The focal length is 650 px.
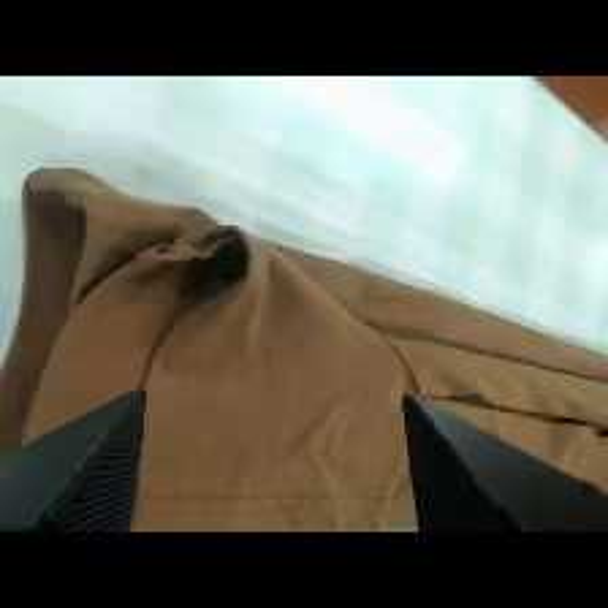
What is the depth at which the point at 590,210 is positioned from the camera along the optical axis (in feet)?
1.983

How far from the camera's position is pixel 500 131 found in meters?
0.527

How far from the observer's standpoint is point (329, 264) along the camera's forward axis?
407 millimetres

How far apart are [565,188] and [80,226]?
17.72 inches

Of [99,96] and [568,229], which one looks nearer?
[99,96]

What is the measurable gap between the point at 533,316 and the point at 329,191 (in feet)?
0.767

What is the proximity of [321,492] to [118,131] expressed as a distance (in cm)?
23.0

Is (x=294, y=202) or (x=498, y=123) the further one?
(x=498, y=123)

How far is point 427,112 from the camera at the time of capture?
474mm

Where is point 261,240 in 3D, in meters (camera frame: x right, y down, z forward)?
(-0.012, -0.043, 0.374)

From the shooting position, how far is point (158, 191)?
34.5 centimetres

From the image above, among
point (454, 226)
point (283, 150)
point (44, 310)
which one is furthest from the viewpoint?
point (454, 226)

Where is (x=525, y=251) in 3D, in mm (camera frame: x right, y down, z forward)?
(201, -53, 541)

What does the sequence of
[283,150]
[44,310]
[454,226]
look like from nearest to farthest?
[44,310], [283,150], [454,226]

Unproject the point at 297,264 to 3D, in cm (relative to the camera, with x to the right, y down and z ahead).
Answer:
(0.8, -3.0, 38.8)

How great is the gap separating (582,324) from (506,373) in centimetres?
13.9

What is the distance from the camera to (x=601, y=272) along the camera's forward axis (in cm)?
61.3

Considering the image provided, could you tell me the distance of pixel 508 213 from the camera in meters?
0.529

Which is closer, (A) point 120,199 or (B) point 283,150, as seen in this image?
(A) point 120,199

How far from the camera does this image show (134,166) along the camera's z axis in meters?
0.337

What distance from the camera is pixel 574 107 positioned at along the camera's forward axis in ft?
1.935

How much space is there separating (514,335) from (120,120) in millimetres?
345
